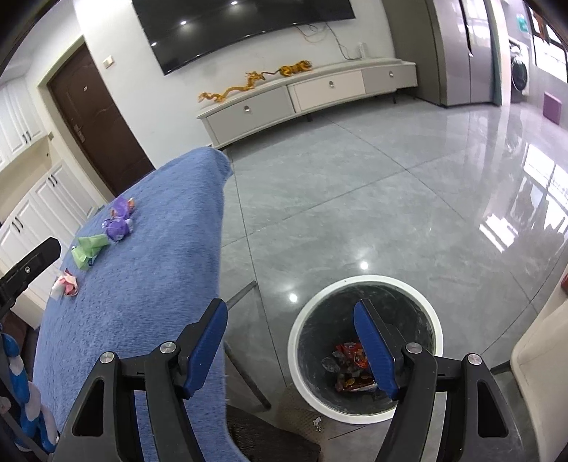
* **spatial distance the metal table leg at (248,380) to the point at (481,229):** 89.8 cm.
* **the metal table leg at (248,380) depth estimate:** 44.2 cm.
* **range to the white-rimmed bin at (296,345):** 32.6 cm.
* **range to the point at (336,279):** 67.0 cm.
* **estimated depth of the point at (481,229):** 58.6 cm.
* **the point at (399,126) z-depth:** 123.5 cm.
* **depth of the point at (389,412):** 20.3 cm.
